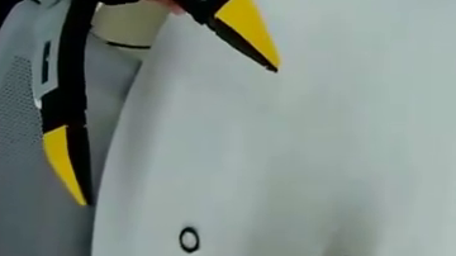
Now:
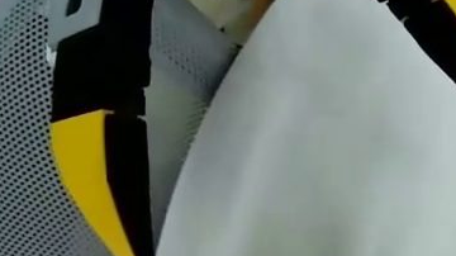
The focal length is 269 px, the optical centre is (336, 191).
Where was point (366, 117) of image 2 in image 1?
[212, 100]
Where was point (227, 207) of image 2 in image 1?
[135, 169]
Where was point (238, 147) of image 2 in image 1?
[141, 131]
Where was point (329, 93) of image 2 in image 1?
[192, 86]
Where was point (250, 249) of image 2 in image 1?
[146, 194]
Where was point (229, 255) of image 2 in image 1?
[136, 200]
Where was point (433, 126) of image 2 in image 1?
[257, 98]
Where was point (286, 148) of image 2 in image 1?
[165, 128]
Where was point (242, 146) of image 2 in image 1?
[143, 130]
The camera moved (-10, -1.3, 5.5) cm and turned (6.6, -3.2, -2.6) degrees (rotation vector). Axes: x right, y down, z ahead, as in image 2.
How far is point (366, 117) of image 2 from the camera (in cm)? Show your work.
In image 1: (212, 100)
Lens distortion: too large to triangulate
Depth ~ 14.3 cm
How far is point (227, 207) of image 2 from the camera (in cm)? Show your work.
In image 1: (135, 169)
Lens distortion: too large to triangulate
Depth ~ 13.5 cm
